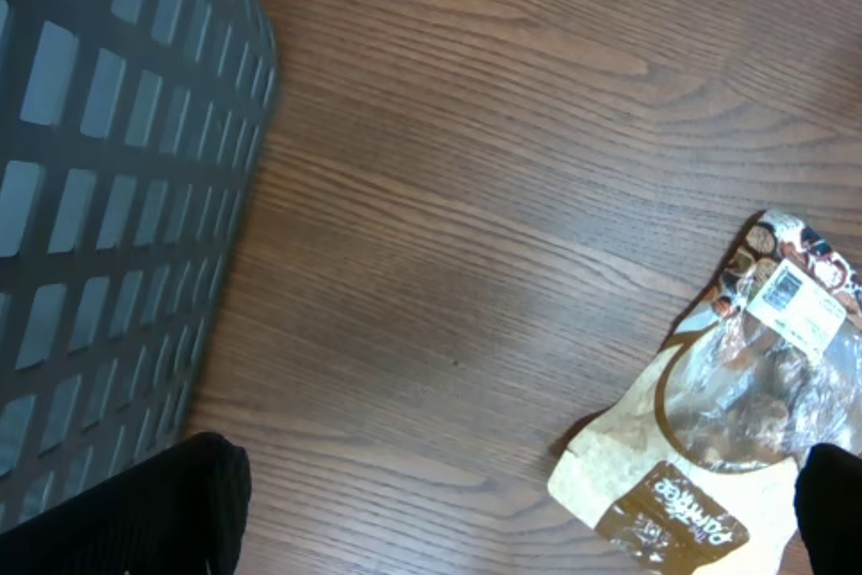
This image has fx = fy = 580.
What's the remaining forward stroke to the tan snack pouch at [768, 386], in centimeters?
21.0 cm forward.
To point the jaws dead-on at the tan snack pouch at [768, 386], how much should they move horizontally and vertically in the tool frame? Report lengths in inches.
Go 5.9 in to the right and 5.8 in down.
